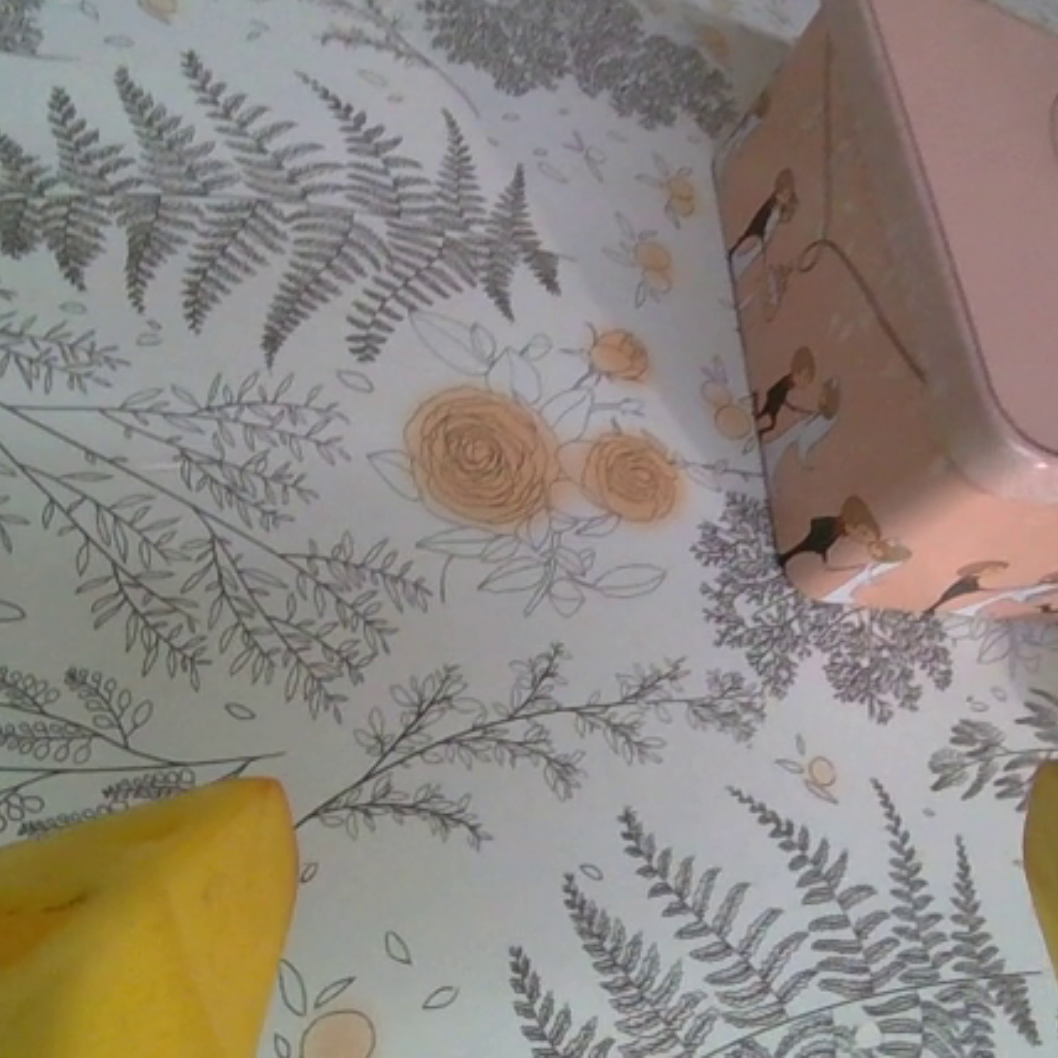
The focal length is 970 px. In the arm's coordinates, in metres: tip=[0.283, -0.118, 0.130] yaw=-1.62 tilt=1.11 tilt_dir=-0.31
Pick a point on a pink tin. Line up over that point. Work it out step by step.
Pink tin: pixel (1029, 317)
Spot straight below the gripper: (384, 960)
Gap right in the picture ≈ 0.113 m
Gap up in the picture ≈ 0.131 m
Picture right, in the arm's axes = (cos(yaw), sin(yaw)) = (cos(-1.62), sin(-1.62)) = (-0.049, -0.999)
Picture up, in the arm's axes = (-sin(yaw), cos(yaw)) = (0.999, -0.049)
Move = gap right × picture right + gap up × picture up = 0.113 × (-0.049, -0.999) + 0.131 × (0.999, -0.049) = (0.125, -0.119) m
Target = tip + move = (0.283, -0.118) + (0.125, -0.119) = (0.408, -0.237) m
Distance to move = √(0.125² + (-0.119)²) = 0.173 m
Lined up to begin with (within 0.02 m)? 0.173 ≥ 0.02, so no
